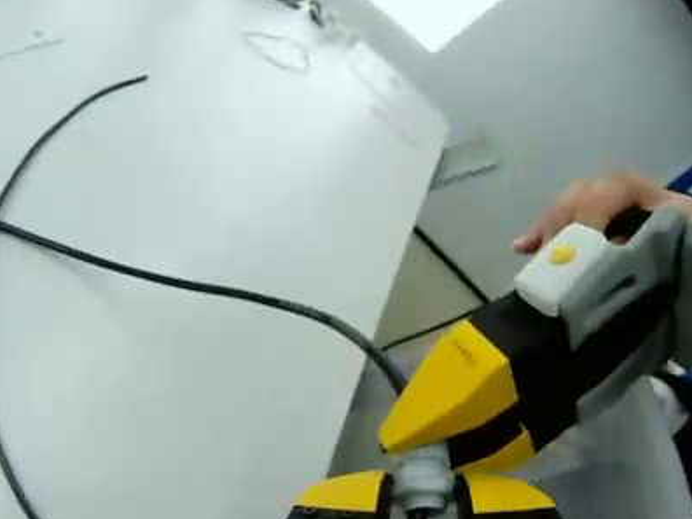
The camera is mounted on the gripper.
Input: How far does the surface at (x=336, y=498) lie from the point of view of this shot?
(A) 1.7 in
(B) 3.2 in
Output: B
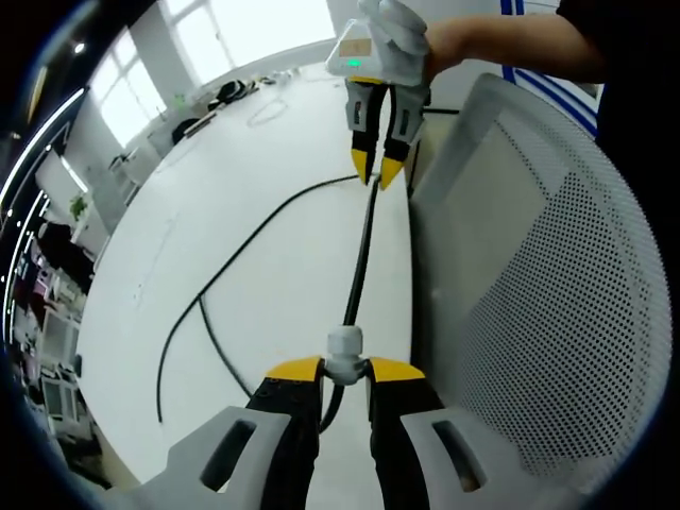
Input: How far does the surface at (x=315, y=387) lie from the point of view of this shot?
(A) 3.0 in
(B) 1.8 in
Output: A
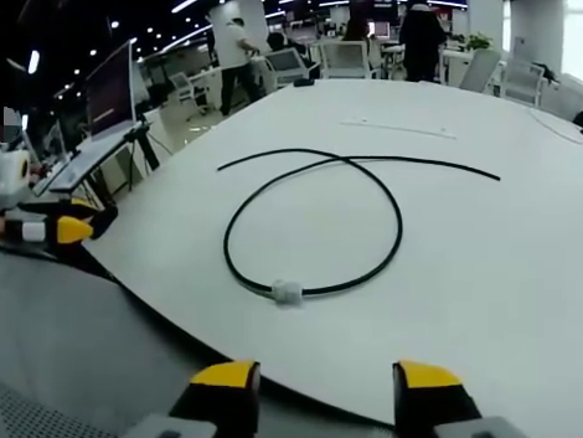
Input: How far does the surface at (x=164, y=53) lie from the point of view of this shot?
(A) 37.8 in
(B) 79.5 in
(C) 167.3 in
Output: C
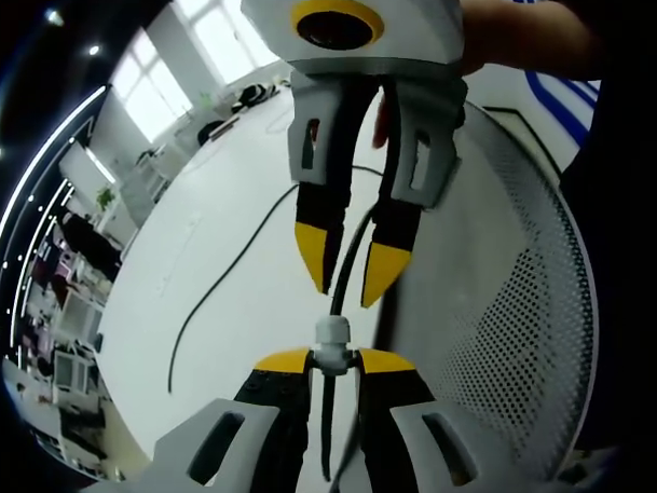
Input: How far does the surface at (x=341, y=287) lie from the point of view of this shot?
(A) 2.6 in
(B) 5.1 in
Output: B
